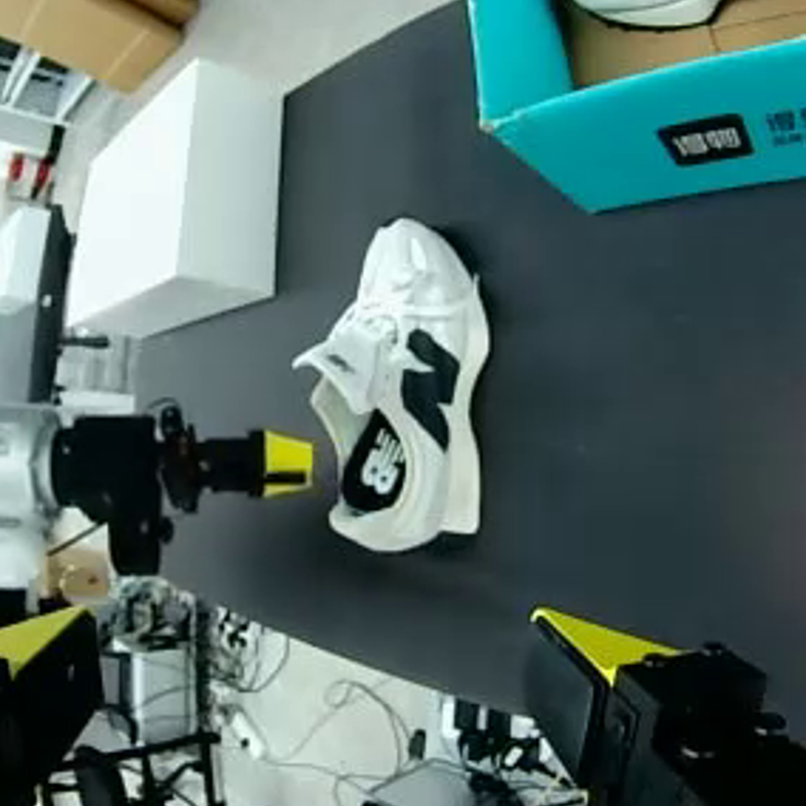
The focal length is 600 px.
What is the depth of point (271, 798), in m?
1.811
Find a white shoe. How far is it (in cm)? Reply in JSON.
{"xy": [398, 364], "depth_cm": 46.1}
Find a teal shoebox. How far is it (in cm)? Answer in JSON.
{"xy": [762, 95], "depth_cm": 22.4}
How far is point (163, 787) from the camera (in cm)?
215.1
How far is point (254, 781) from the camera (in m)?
1.895
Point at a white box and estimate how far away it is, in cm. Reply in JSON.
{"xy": [183, 191], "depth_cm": 64.4}
